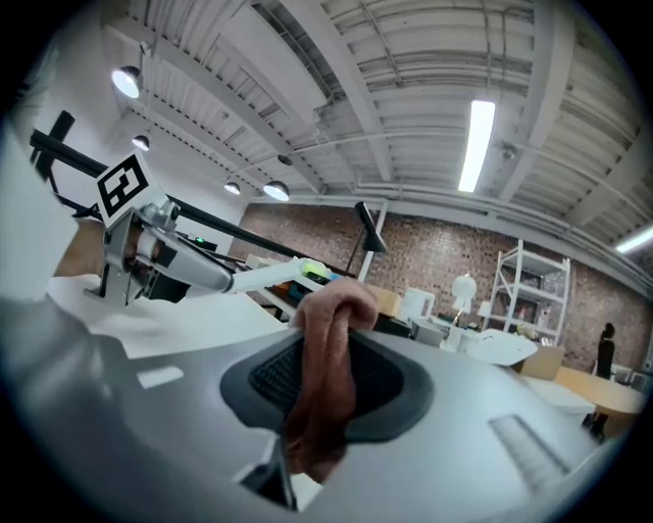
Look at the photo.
* **range to the point at (302, 256) (metres):** 1.5
* **the point at (270, 171) distance from lens (metres):** 4.0
* **nearer the camera, the point at (266, 115) or the point at (199, 160):** point at (266, 115)
* **the point at (296, 115) distance from lens (metres):** 1.8
* **sensor-to-point at (269, 151) distance (metres):** 3.2
* **Euclidean distance the point at (266, 115) to the point at (302, 256) (metres):** 2.7
* **3D dist the point at (296, 115) to the point at (269, 151) (metres):** 1.7
